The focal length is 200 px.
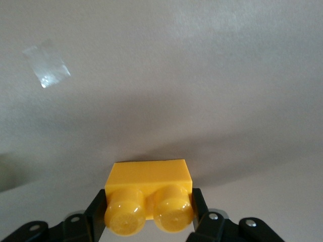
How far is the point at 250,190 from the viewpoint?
0.611 feet

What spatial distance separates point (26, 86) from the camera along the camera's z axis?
15.0 centimetres

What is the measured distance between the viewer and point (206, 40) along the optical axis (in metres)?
0.151

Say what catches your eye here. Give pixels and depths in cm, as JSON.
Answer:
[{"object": "yellow block", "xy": [149, 194], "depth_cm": 13.7}]

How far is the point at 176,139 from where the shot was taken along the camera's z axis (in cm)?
16.8

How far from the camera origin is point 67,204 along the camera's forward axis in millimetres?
175

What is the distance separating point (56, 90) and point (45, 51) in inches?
1.18

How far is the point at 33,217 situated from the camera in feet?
0.577

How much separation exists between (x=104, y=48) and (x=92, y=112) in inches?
1.99

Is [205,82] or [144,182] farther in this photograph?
[205,82]

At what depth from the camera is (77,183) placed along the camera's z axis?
6.76 inches

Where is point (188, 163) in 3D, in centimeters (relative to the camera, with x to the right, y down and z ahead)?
(2.3, 3.6, 17.5)

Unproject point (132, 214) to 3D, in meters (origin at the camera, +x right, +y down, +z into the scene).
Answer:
(-0.019, 0.057, 0.121)

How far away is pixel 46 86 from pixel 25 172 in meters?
0.077

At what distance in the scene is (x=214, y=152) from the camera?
0.571 ft

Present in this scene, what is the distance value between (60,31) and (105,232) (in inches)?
7.04
